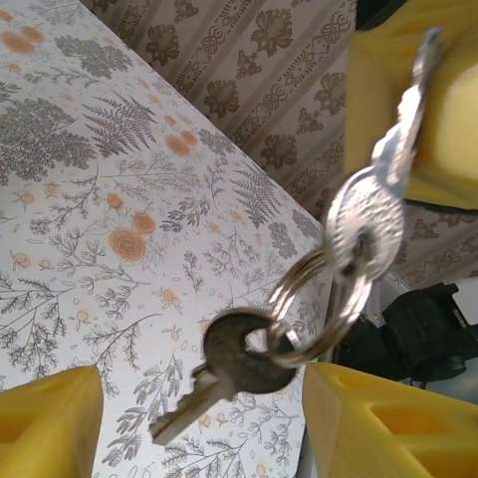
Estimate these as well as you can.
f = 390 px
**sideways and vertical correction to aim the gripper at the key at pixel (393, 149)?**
right: 1.2 inches and up: 2.3 inches

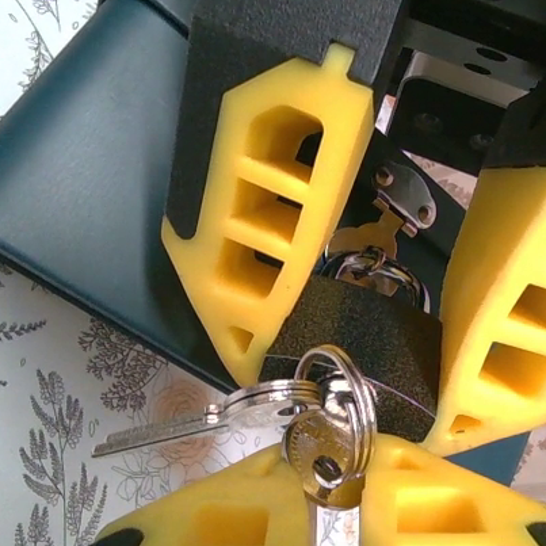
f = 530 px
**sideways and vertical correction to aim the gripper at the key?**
left: 0.1 inches and up: 0.5 inches

